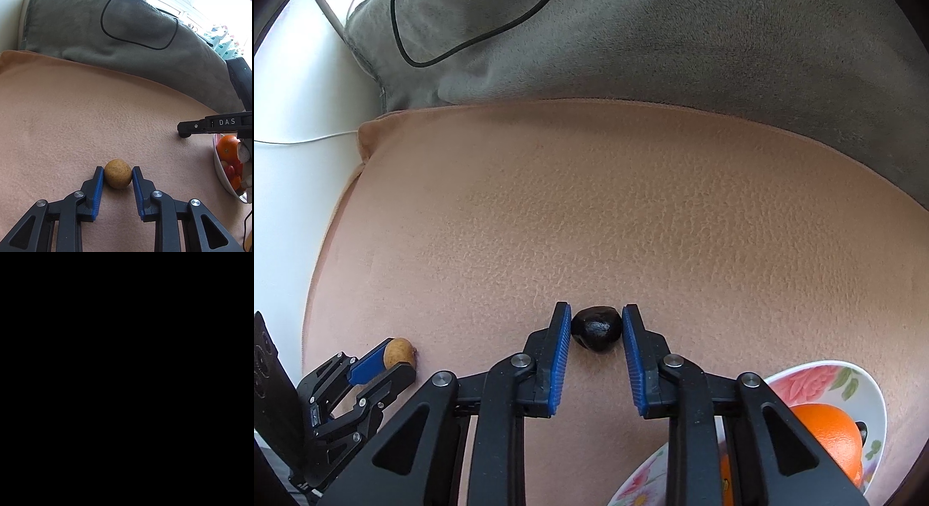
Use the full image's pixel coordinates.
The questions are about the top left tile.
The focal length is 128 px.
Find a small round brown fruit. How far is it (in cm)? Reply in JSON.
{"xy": [118, 173], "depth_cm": 11.1}
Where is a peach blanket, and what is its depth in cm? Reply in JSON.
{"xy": [58, 124], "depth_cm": 14.3}
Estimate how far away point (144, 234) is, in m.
0.094
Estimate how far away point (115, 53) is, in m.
0.229
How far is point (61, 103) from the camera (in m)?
0.164
